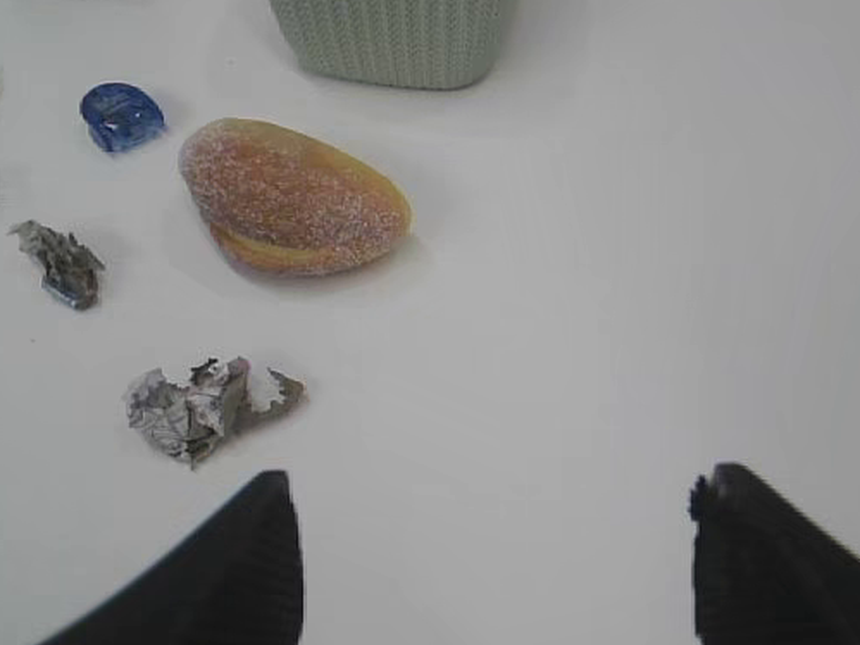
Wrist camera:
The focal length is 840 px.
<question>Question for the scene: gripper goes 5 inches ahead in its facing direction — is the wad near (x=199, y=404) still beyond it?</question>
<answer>yes</answer>
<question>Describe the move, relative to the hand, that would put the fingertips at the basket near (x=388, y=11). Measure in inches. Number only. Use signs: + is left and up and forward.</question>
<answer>(2.0, 1.3, 15.0)</answer>
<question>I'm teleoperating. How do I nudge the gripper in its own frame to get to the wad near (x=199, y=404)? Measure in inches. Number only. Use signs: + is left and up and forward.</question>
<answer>(4.8, -4.3, 8.5)</answer>
